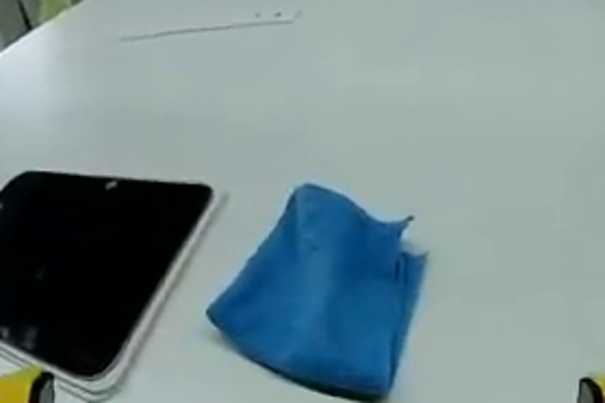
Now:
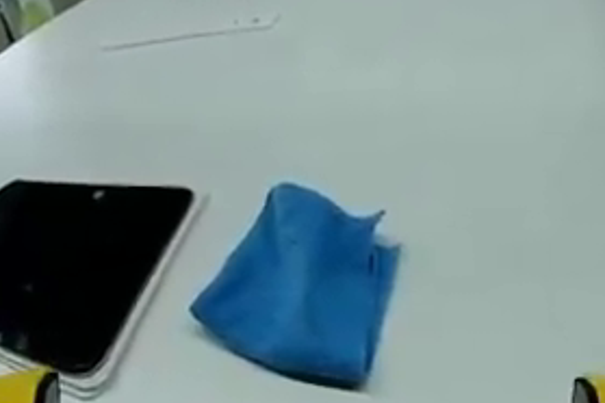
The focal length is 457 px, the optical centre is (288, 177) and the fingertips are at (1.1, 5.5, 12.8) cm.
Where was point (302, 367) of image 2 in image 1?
[321, 377]
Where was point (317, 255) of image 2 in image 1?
[341, 261]
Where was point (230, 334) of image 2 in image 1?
[247, 341]
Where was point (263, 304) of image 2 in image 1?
[282, 310]
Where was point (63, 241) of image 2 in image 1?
[76, 235]
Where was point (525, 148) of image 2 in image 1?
[551, 154]
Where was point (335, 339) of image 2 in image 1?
[357, 349]
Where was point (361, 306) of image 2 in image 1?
[385, 315]
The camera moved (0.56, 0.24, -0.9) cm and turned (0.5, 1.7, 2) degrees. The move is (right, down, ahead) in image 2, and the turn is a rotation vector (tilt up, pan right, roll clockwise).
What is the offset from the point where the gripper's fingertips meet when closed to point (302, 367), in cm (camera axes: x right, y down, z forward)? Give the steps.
In image 1: (321, 377)
Lens distortion: too large to triangulate
Estimated depth ≈ 19.6 cm
Right of the camera ≈ 0.6 cm
Down from the camera ≈ 8.7 cm
Offset = (right, down, depth) - fingertips = (0.6, 8.7, 19.6) - (1.1, 5.5, 12.8) = (-0.5, 3.2, 6.8) cm
If I closed now, would that point be between the fingertips? no
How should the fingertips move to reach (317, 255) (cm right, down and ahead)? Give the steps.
In image 1: (341, 261)
Lens distortion: small
Corrected for the turn = (341, 261) rotated by (-0.5, -1.7, -2) degrees = (330, 263)
Shift in x = 330 - 317 = 13 px
Pixels from centre = 330 - 288 = 42 px
Depth = (focal length · move right - pixels from centre · move ahead) / shift = (457 · 0.56 - 42 · (-0.9)) / 13 = (255.92 - (-37.8)) / 13 = 293.72 / 13 = 22.6 cm
Right of the camera = (x - centre x) · depth / focal length = (317 - 288) · 22.6 / 457 = 1.4 cm
Down from the camera = (y - centre y) · depth / focal length = (255 - 177) · 22.6 / 457 = 3.9 cm
Offset = (right, down, depth) - fingertips = (1.4, 3.9, 22.6) - (1.1, 5.5, 12.8) = (0.3, -1.6, 9.8) cm
If I closed now, would that point be between the fingertips? no
